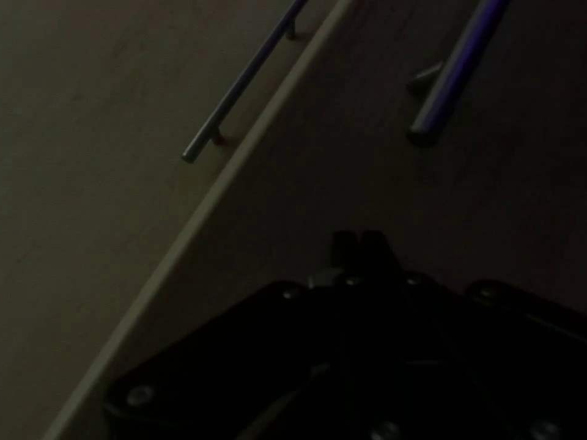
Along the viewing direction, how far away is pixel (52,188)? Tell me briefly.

Depth: 39 cm.

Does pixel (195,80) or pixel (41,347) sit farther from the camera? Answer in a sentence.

Pixel (195,80) is further away.

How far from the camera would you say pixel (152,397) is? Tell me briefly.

Somewhere near 8 cm.

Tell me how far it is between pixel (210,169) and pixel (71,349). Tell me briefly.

Approximately 18 cm.

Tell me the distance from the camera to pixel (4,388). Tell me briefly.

34 cm from the camera.

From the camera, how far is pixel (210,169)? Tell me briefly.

Estimated at 38 cm.

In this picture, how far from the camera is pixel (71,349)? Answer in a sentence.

I'd estimate 35 cm.

